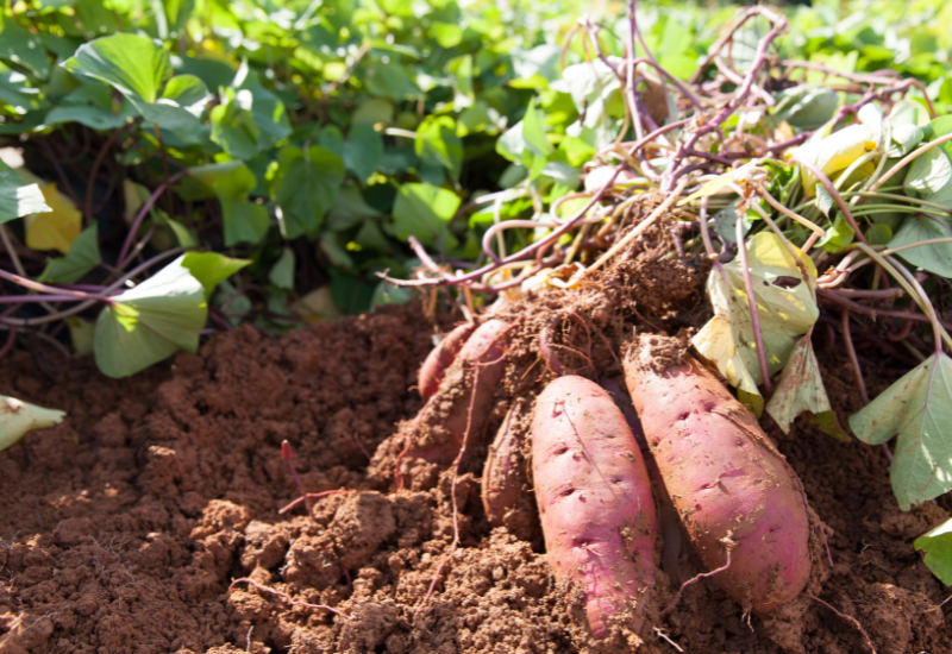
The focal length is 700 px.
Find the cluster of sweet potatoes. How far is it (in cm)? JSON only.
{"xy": [619, 476], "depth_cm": 37.7}
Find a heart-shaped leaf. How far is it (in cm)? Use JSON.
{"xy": [150, 321], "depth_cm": 49.5}
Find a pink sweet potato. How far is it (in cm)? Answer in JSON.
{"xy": [724, 477], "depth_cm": 36.2}
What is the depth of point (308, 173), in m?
0.617
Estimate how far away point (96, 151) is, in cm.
63.4
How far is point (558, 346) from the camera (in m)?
0.418
